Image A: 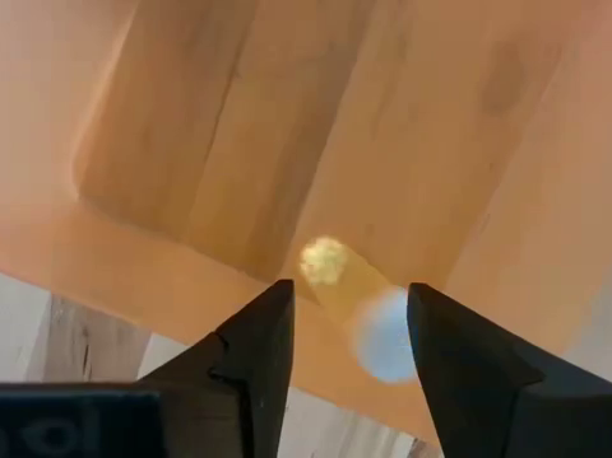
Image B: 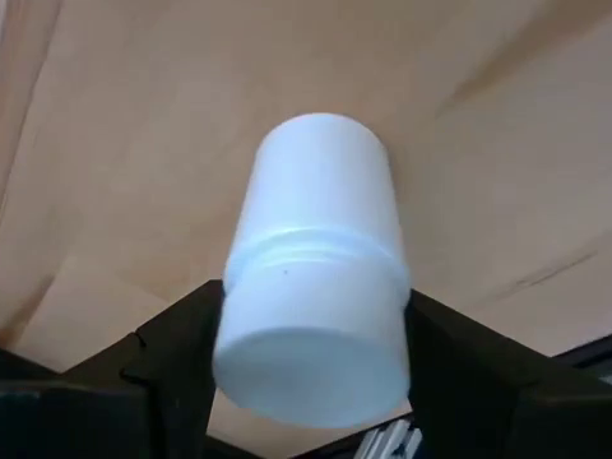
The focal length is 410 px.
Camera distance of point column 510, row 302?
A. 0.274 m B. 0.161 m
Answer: B. 0.161 m
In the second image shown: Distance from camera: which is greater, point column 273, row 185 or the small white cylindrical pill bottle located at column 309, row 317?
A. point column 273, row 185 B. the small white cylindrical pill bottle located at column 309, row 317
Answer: A. point column 273, row 185
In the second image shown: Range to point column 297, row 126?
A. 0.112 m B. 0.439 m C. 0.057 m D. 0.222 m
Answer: A. 0.112 m
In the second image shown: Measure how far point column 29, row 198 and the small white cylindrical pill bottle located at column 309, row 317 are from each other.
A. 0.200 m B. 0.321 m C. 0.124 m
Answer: C. 0.124 m
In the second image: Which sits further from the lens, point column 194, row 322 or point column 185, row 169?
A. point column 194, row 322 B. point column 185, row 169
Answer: B. point column 185, row 169
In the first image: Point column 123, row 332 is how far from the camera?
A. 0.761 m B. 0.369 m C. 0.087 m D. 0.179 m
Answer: D. 0.179 m
